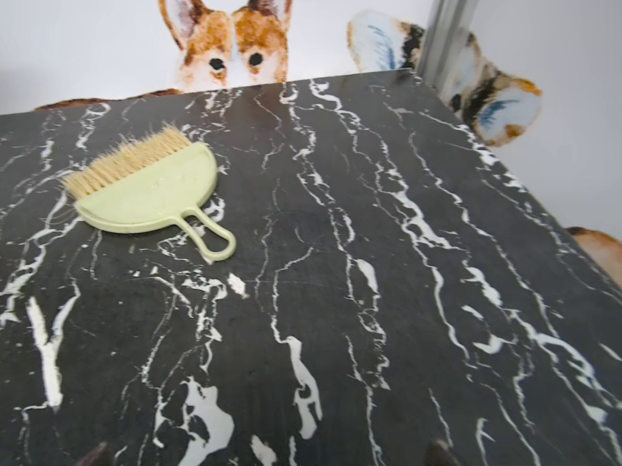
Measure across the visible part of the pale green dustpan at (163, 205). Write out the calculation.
True span ≈ 9.1 cm
Opposite edges: (104, 230), (216, 184)
Span in pixels = √((216 − 104)² + (230 − 184)²) = 121 px
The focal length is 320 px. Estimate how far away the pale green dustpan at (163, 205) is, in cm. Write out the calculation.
Depth = focal length × true span / span in pixels = 320 × 9.1 / 121 = 24.1 cm
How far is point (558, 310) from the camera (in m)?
0.188
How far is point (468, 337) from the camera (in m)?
0.180
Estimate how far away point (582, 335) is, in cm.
17.8
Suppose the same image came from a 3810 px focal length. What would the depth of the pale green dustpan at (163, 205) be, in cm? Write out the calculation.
Depth = focal length × true span / span in pixels = 3810 × 9.1 / 121 = 286.5 cm
